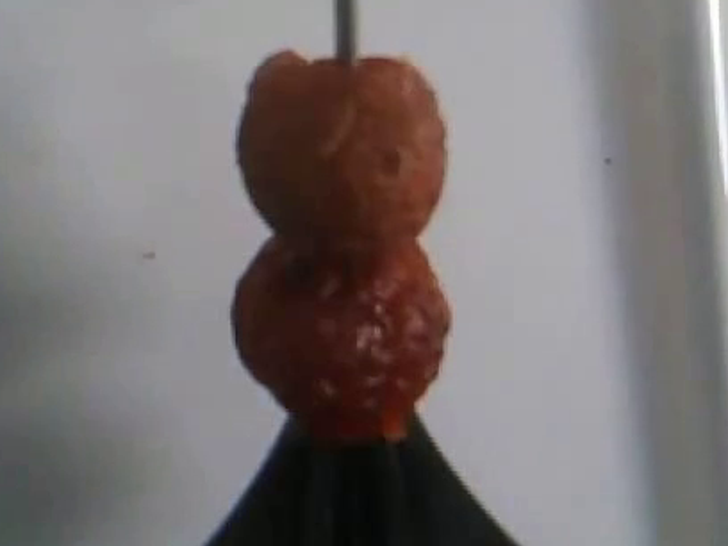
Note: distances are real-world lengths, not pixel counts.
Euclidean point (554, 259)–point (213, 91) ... 6.9 cm
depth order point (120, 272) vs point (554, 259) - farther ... point (554, 259)
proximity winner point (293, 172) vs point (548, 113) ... point (293, 172)
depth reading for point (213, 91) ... 12.7 cm
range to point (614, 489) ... 17.8 cm
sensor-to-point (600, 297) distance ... 16.6 cm
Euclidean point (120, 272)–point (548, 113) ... 7.7 cm
